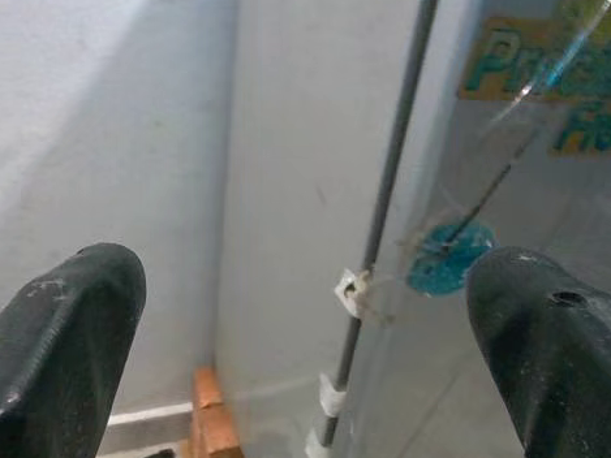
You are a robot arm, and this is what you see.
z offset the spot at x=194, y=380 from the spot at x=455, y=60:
62.9 cm
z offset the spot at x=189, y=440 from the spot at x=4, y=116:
31.4 cm
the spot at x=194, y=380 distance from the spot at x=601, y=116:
79.3 cm
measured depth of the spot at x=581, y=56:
36.5 cm
